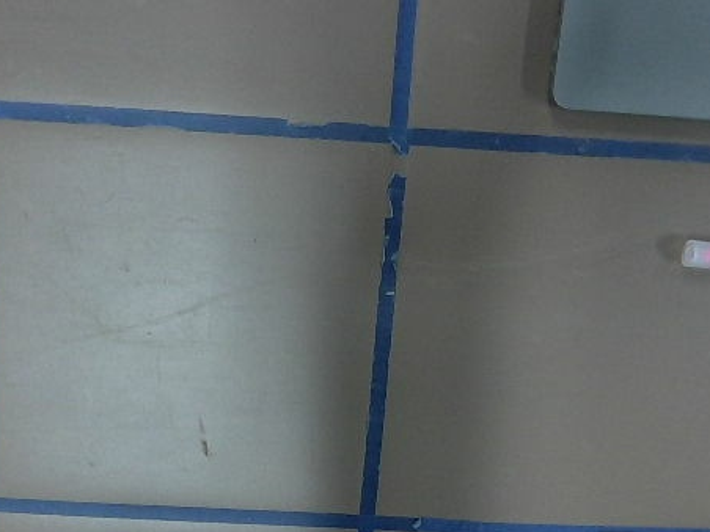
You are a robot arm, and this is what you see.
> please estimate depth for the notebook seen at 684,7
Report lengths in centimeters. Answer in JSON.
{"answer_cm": 40.9}
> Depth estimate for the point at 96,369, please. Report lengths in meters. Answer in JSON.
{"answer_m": 0.424}
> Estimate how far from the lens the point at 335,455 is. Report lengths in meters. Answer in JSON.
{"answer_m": 0.445}
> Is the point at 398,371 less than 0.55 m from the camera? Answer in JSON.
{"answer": true}
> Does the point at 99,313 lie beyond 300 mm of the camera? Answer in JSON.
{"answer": true}
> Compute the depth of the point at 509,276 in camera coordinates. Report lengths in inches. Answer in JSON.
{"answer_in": 17.1}
